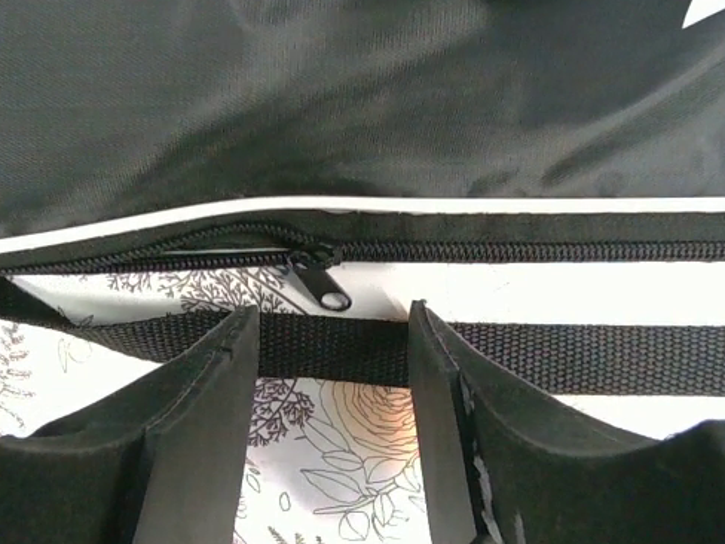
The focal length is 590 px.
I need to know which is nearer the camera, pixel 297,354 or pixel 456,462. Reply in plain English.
Pixel 456,462 is closer.
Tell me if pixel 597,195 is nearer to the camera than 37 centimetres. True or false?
true
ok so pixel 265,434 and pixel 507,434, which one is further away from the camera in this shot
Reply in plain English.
Pixel 265,434 is further away.
